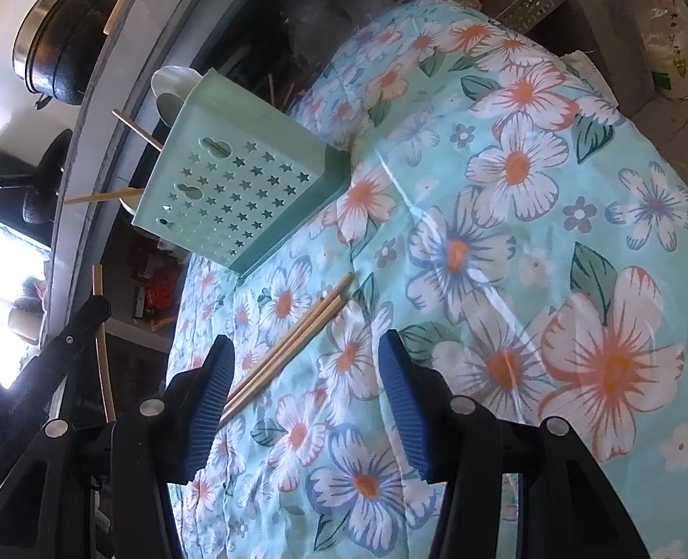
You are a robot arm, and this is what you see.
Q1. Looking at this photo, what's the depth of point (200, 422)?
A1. 8.0 cm

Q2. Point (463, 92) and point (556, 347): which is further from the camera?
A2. point (463, 92)

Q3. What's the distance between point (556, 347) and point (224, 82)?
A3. 27.6 cm

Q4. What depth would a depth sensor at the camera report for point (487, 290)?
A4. 15.5 cm

